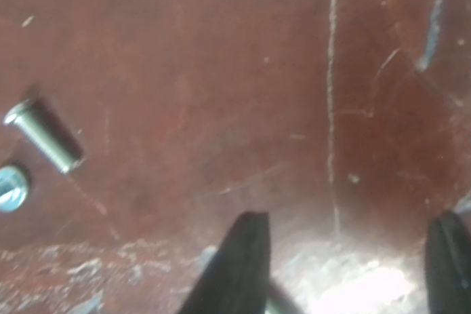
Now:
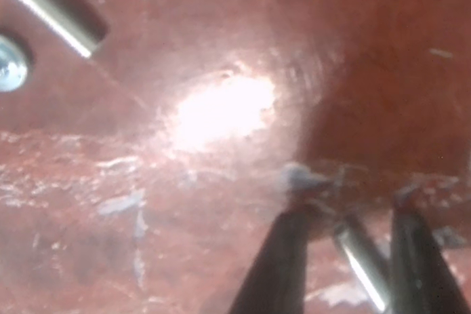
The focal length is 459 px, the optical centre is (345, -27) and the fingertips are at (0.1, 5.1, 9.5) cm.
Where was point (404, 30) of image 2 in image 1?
[271, 123]
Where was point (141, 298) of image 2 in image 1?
out of view
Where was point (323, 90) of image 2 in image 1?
[225, 178]
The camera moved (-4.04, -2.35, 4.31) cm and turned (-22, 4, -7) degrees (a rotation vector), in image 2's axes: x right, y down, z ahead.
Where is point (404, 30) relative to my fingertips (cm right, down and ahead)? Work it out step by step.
Same point in image 1: (271, 123)
Lens distortion: small
Corrected for the turn = (271, 123) rotated by (22, -4, 7) degrees = (235, -69)
Disparity in x = 235 - 404 = -169 px
Pixels from centre = 235 - 345 = -110 px
Depth = (focal length · move right - pixels from centre · move ahead) / disparity = (459 · (-4.04) - (-110) · 4.31) / (-169) = (-1854.36 - (-474.1)) / (-169) = -1380.26 / (-169) = 8.2 cm
Right of the camera = (x - centre x) · depth / focal length = (404 - 345) · 8.2 / 459 = 1.1 cm
Down from the camera = (y - centre y) · depth / focal length = (30 - (-27)) · 8.2 / 459 = 1.0 cm
From the fingertips = (right, down, depth) - fingertips = (1.1, 1.0, 8.2) - (0.1, 5.1, 9.5) = (1.0, -4.1, -1.3) cm
Would the fingertips close on that exact spot? no
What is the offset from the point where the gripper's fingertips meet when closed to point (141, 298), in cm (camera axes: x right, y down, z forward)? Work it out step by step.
Same point in image 1: out of view, so can't triangulate
Depth ≈ 11.3 cm
Right of the camera ≈ -5.0 cm
Down from the camera ≈ 7.5 cm
From the fingertips = (right, down, depth) - fingertips = (-5.0, 7.5, 11.3) - (0.1, 5.1, 9.5) = (-5.1, 2.4, 1.8) cm
Would the fingertips close on that exact spot? no
